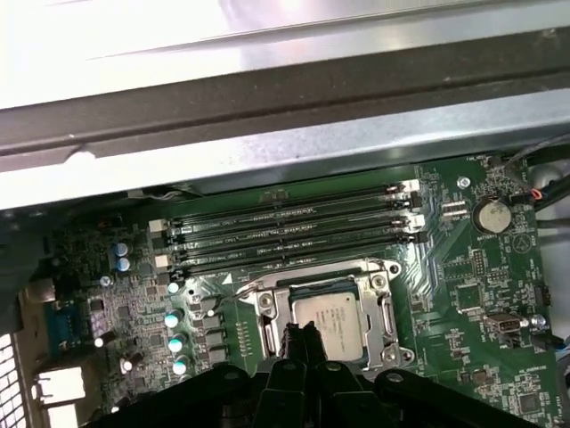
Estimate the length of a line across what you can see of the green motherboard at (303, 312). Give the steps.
Physical size ≈ 29.9 cm
Edges: (56, 339), (546, 287)
Size in the image = √((546 - 56)² + (339 - 287)²) = 493 px
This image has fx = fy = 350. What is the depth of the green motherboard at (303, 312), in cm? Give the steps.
Depth = focal length × physical size / size in the image = 350 × 29.9 / 493 = 21.2 cm
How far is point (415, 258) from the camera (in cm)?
22.0
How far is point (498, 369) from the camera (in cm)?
22.3
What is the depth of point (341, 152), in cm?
6.8
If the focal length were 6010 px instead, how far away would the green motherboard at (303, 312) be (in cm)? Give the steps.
Depth = focal length × physical size / size in the image = 6010 × 29.9 / 493 = 364.5 cm
